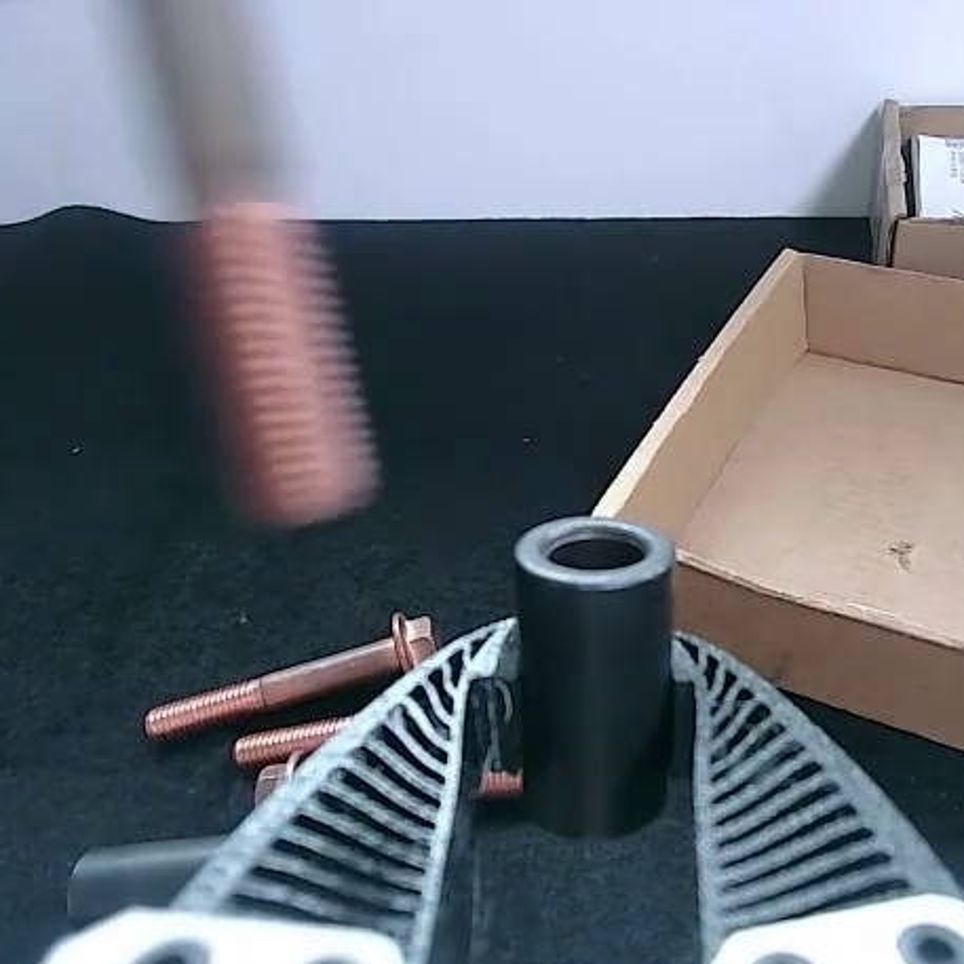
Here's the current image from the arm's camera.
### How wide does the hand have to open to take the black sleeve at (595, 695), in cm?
about 1.9 cm

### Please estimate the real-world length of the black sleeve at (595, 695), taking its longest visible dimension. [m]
about 0.040 m

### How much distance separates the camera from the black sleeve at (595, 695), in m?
about 0.114 m

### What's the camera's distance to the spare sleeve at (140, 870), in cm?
about 20.8 cm

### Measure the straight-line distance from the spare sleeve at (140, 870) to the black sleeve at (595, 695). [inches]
about 5.9 in

